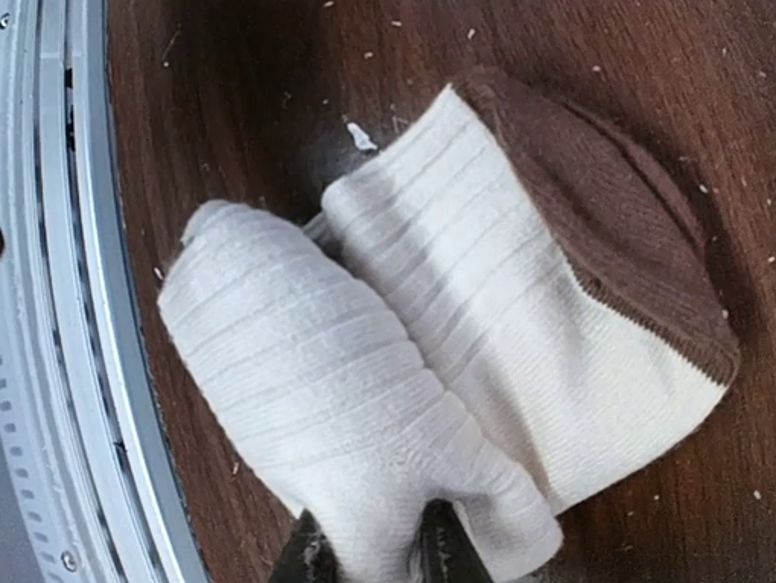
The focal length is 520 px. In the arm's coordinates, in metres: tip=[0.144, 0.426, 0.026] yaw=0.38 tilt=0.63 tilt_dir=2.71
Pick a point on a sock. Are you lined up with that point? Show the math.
Sock: at (309, 372)
Spot straight below the gripper: (417, 490)
Error right in the image ≈ -0.002 m
Error up in the image ≈ 0.034 m
Image right, in the arm's axes = (cos(yaw), sin(yaw)) = (cos(0.38), sin(0.38)) = (0.929, 0.371)
Image up, in the arm's axes = (-sin(yaw), cos(yaw)) = (-0.371, 0.929)
Move = error right · image right + error up · image up = -0.002 · (0.929, 0.371) + 0.034 · (-0.371, 0.929) = (-0.014, 0.031) m
New position = tip + move = (0.144, 0.426) + (-0.014, 0.031) = (0.130, 0.457) m
Length of the move = √((-0.014)² + 0.031²) = 0.034 m
Lined up (within 0.02 m)? 0.034 ≥ 0.02, so no
